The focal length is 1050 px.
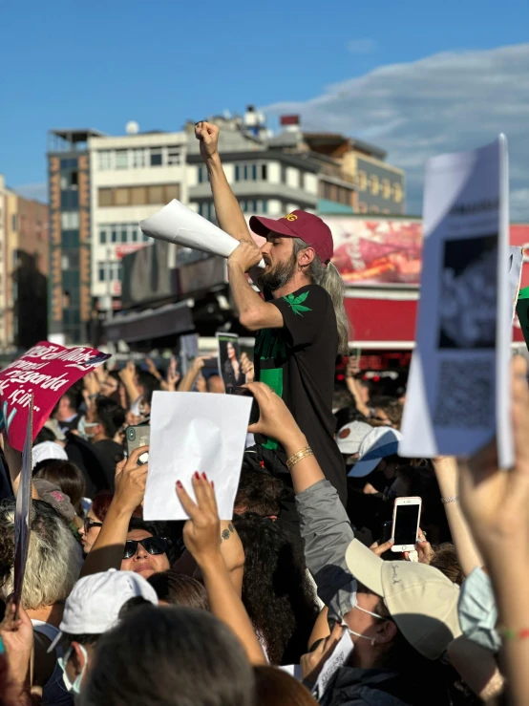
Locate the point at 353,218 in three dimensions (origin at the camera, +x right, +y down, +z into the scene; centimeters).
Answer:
(205, -309, 2420)

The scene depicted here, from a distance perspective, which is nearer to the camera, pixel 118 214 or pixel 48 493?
pixel 48 493

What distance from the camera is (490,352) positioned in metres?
1.69

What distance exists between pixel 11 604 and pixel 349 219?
71.7 ft

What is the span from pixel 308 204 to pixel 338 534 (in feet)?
254

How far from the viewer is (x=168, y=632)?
1.89 m

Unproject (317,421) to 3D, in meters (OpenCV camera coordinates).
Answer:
(0.19, 0.25, 3.81)

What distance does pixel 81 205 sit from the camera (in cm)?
7900

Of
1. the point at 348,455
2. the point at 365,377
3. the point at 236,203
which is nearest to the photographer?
the point at 236,203

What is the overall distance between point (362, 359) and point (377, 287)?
3867 millimetres

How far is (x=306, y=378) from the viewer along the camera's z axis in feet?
12.5

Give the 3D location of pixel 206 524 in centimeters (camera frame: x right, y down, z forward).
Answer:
(-13, 38, 233)

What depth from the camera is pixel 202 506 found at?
2.34 metres

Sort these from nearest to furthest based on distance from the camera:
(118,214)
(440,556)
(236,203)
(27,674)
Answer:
(27,674) → (440,556) → (236,203) → (118,214)

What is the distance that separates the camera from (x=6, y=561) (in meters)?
3.58

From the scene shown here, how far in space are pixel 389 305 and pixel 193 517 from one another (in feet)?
70.2

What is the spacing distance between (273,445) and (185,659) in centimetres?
205

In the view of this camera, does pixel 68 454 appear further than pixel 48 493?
Yes

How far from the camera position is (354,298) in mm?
23672

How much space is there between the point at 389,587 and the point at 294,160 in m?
75.8

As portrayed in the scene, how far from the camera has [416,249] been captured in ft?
84.6

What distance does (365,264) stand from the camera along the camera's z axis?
24.4 metres

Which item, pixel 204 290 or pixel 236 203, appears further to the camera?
pixel 204 290
